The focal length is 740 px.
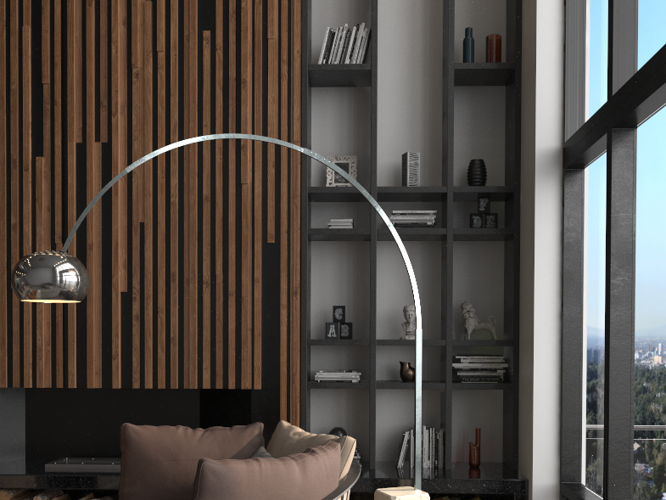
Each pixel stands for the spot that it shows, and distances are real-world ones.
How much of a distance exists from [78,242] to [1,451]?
1.62 m

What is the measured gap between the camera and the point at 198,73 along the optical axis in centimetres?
506

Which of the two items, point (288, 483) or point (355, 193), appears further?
point (355, 193)

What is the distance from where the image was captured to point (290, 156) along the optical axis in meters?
4.97

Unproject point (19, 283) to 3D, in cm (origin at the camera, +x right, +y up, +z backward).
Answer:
(-133, -14, -317)

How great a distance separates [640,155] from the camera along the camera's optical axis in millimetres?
3601

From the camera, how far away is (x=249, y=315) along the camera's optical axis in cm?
485

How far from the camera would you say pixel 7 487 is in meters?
4.61

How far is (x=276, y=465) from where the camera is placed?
2.79 meters

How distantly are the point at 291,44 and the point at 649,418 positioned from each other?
3.21 meters

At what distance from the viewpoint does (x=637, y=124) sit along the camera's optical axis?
366 cm

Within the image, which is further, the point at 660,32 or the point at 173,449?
the point at 173,449

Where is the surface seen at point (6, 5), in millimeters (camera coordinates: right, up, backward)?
(-2145, 1584, -5169)

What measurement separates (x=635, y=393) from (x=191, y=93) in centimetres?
328

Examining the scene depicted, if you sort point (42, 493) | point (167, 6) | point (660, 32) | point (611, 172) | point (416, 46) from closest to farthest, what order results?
point (660, 32) → point (611, 172) → point (42, 493) → point (167, 6) → point (416, 46)

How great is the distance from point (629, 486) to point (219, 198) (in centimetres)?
301

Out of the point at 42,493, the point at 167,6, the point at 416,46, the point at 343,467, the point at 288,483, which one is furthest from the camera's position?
the point at 416,46

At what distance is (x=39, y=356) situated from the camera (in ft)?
15.9

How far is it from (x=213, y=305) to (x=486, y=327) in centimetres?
187

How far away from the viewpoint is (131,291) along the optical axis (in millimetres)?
4906

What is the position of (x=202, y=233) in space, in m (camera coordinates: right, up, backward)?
(-0.86, 0.10, -4.93)

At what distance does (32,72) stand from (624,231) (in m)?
3.84

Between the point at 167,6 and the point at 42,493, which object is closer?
the point at 42,493
